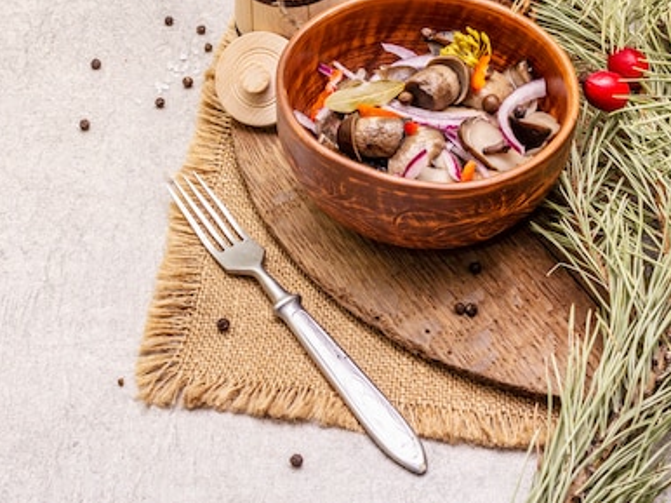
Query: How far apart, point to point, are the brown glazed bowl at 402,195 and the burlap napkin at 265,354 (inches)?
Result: Approx. 4.0 inches
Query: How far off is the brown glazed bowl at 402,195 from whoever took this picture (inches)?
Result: Approx. 24.5 inches
